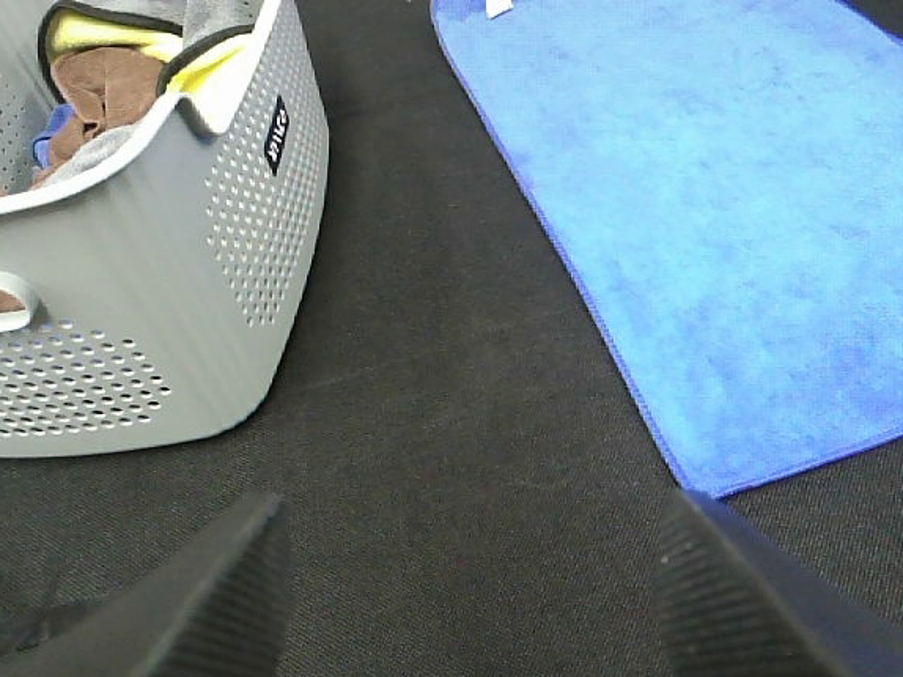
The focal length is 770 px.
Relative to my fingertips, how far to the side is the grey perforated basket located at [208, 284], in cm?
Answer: For the grey perforated basket located at [208, 284]: 12.6 cm left.
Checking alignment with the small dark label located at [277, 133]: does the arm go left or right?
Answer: I'm going with left.
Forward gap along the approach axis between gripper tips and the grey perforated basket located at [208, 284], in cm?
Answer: I'd say 27.0 cm.
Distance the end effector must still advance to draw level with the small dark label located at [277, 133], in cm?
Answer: 39.0 cm along the approach axis.
